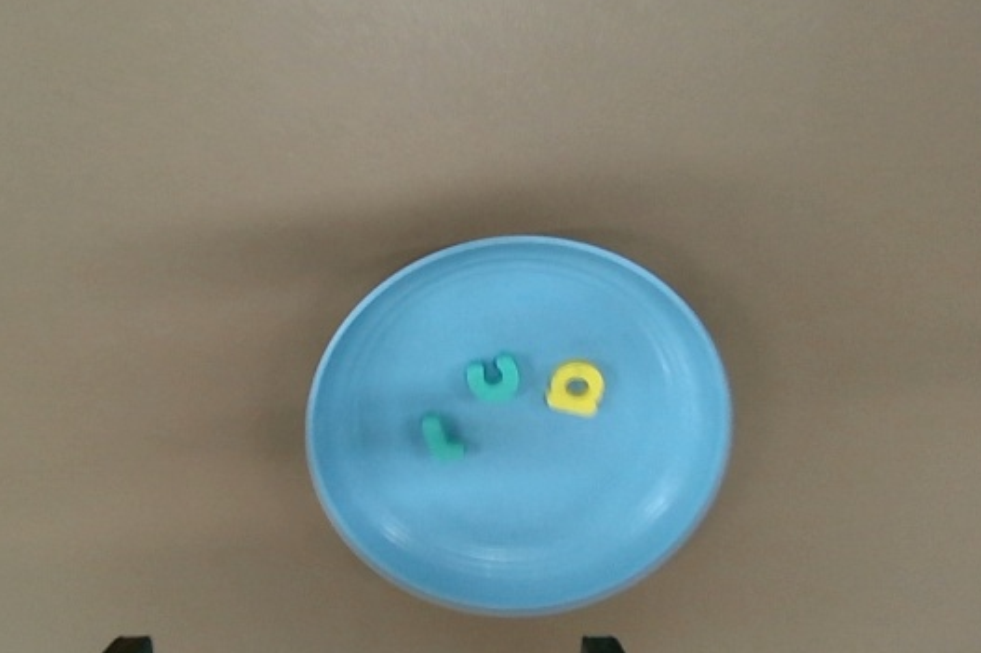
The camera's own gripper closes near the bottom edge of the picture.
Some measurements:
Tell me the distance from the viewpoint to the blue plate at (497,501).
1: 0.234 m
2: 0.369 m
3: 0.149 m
2
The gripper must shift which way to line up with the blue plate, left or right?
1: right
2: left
1
